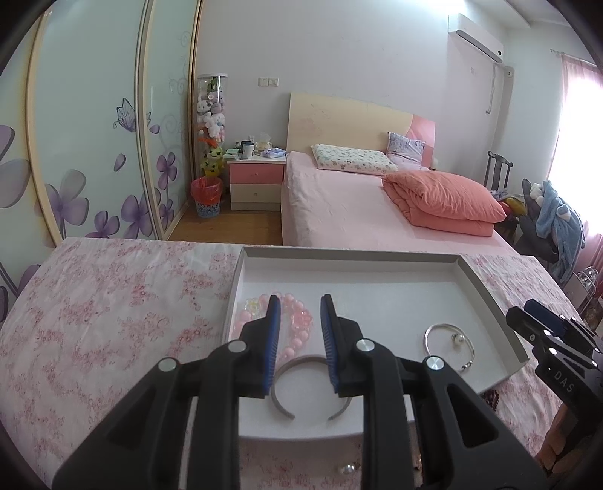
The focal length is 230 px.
1. I need to know if the spot at pixel 370,175 is closer than 4 metres to the camera. Yes or no?
Yes.
2. Distance of the spot at pixel 208,83 from the lens?
Approx. 1.43 metres.
3. how far the spot at pixel 232,169 from the spot at pixel 260,225
Approx. 0.51 metres.
4. Work out how far the spot at pixel 232,169 is from the camera's viewpoint.
Approx. 1.71 metres.
5. What's the depth of the spot at pixel 260,225 in this frame?
Approx. 1.77 metres.
